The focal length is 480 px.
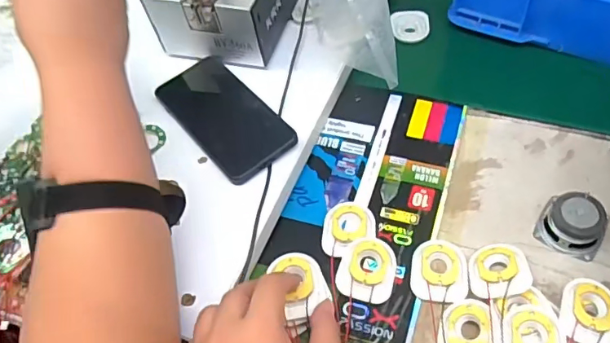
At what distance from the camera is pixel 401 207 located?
1.529 feet

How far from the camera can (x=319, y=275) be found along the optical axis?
410 millimetres

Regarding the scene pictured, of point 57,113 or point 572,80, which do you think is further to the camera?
point 572,80

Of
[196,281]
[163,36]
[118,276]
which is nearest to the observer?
[118,276]

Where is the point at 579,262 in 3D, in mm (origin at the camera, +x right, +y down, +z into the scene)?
(243, 81, 406)

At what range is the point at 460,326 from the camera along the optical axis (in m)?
0.38

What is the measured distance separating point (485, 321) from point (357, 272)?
113 millimetres

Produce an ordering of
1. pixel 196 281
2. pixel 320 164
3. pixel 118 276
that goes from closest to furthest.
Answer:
pixel 118 276, pixel 196 281, pixel 320 164

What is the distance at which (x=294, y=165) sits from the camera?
0.48 m

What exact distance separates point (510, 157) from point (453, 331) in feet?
0.64

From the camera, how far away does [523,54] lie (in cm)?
59.7

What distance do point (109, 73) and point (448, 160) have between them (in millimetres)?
318

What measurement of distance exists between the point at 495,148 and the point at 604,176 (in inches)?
4.17

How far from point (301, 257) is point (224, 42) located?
26.0 centimetres

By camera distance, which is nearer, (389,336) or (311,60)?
(389,336)

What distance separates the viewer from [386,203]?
471mm

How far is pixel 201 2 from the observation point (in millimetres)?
514

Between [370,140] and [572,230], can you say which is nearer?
[572,230]

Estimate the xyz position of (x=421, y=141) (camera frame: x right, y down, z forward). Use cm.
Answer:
(12.3, -3.2, 50.4)

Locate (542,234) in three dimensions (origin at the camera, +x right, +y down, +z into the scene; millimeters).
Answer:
(218, 57, 425)

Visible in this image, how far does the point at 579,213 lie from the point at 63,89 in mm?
429

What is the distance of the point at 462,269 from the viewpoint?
0.41 meters

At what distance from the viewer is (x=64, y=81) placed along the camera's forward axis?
0.38m
